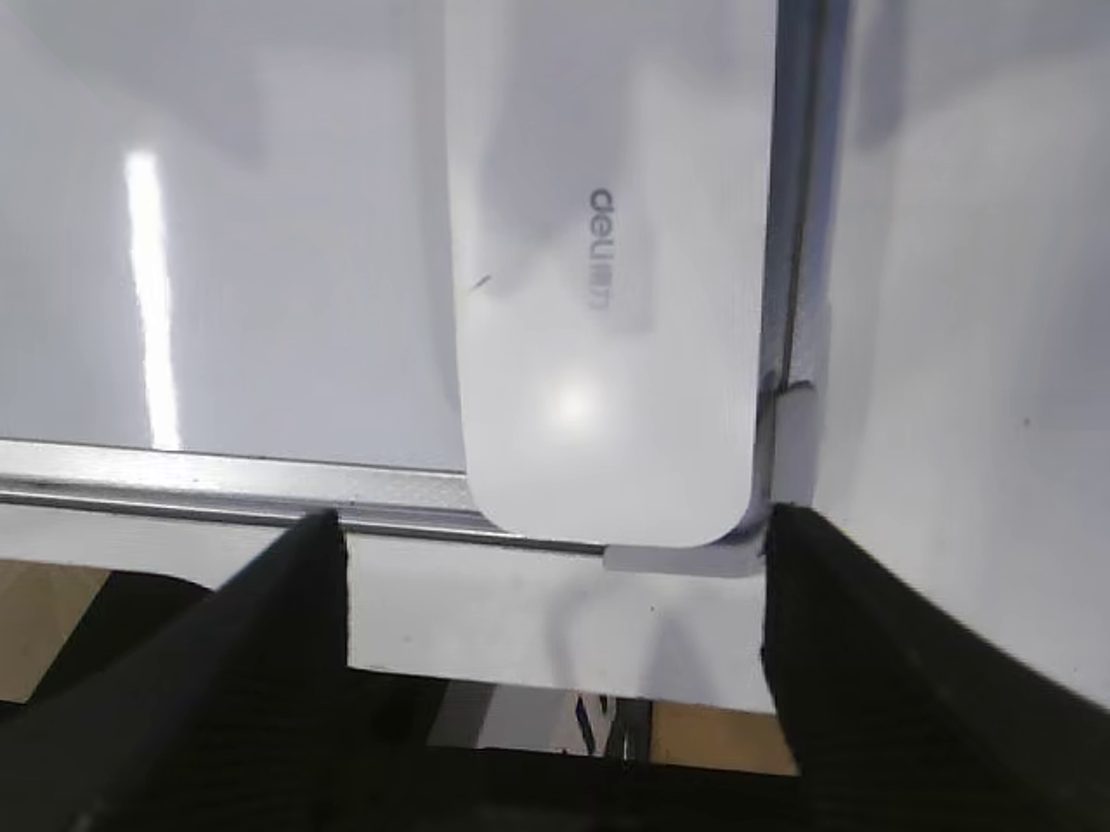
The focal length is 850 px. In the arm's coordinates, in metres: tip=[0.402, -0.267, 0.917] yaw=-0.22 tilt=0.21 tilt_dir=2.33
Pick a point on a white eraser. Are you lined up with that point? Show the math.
White eraser: at (607, 260)
Spot straight below the gripper: (593, 421)
Error right in the image ≈ 0.002 m
Error up in the image ≈ 0.034 m
Image right, in the arm's axes = (cos(yaw), sin(yaw)) = (cos(-0.22), sin(-0.22)) = (0.976, -0.218)
Image up, in the arm's axes = (-sin(yaw), cos(yaw)) = (0.218, 0.976)
Move = error right × image right + error up × image up = 0.002 × (0.976, -0.218) + 0.034 × (0.218, 0.976) = (0.009, 0.033) m
Goal = tip + move = (0.402, -0.267) + (0.009, 0.033) = (0.411, -0.234) m
Distance to move = √(0.009² + 0.033²) = 0.034 m
Lined up (within 0.02 m)? 0.034 ≥ 0.02, so no
